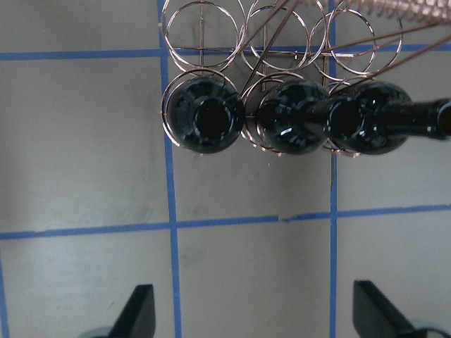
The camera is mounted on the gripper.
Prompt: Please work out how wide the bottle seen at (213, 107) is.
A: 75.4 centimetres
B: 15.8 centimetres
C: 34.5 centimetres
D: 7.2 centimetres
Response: D

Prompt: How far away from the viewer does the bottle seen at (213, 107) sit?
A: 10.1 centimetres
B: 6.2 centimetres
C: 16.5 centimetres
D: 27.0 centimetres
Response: D

